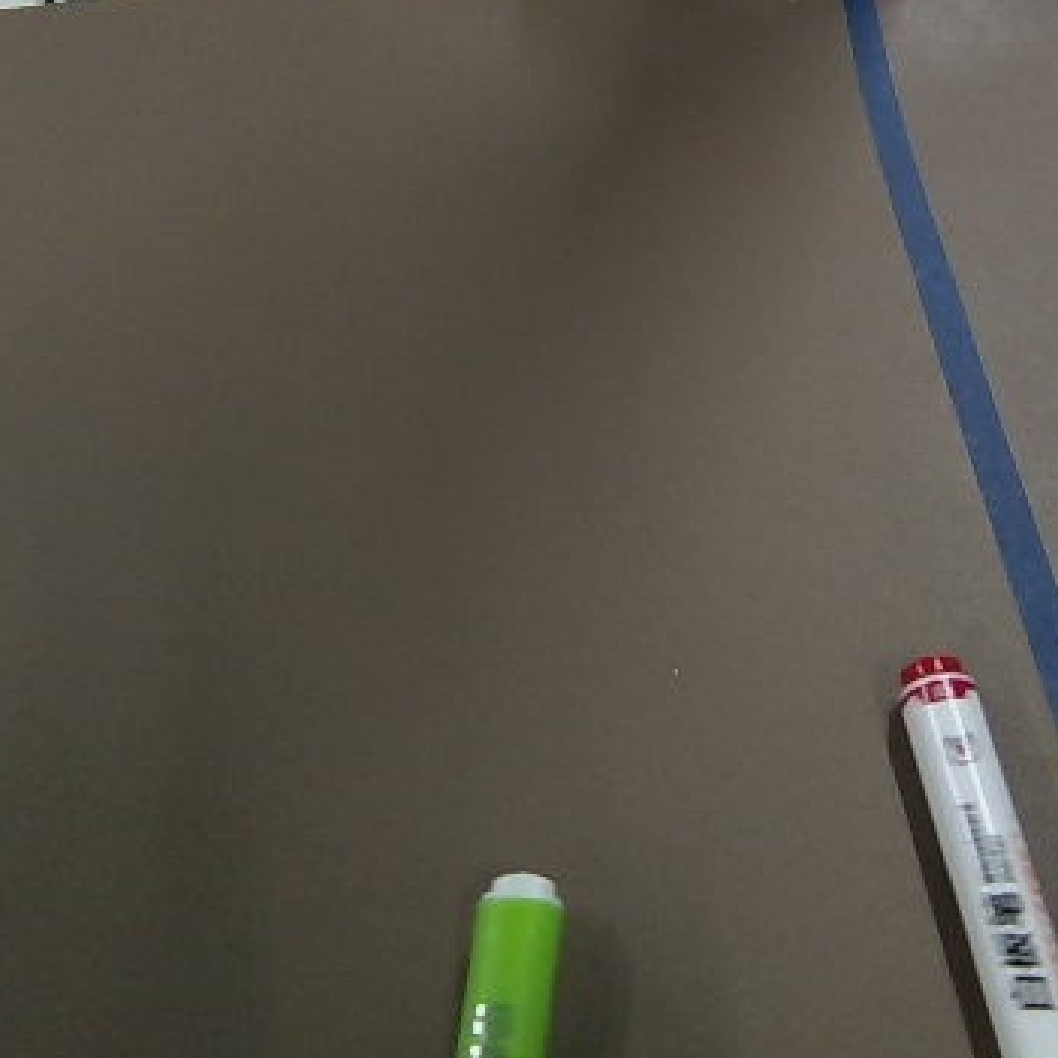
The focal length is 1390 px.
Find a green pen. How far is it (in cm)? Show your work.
Position in the image: (516, 917)
Edges: (464, 995), (551, 1006)
Span in pixels = sqrt((551 - 464)**2 + (1006 - 995)**2) = 88 px
Real span ~ 1.6 cm
Depth = focal length * real span / span in pixels = 1390 * 1.6 / 88 = 25.3 cm
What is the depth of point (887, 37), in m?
0.44
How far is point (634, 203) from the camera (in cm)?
39.8
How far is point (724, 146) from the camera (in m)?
0.41
